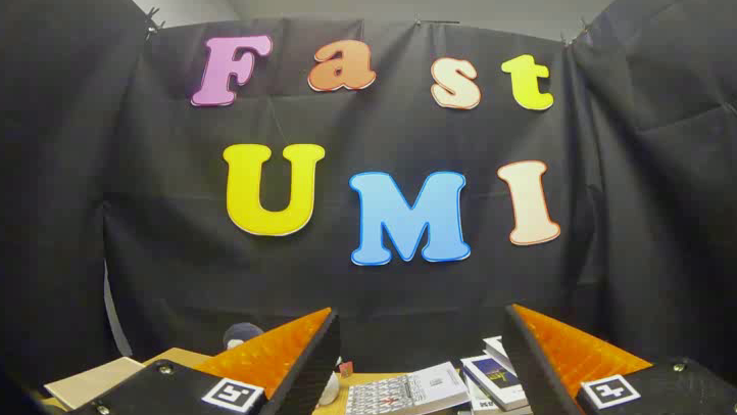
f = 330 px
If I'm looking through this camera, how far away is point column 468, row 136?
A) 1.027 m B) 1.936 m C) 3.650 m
A
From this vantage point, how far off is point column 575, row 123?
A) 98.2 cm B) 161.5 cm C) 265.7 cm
A
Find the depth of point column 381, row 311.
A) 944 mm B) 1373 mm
A
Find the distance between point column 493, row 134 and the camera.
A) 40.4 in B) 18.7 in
A
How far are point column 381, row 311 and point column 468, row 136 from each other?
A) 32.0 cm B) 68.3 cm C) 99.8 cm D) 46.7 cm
B
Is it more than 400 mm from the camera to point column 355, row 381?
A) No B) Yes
B
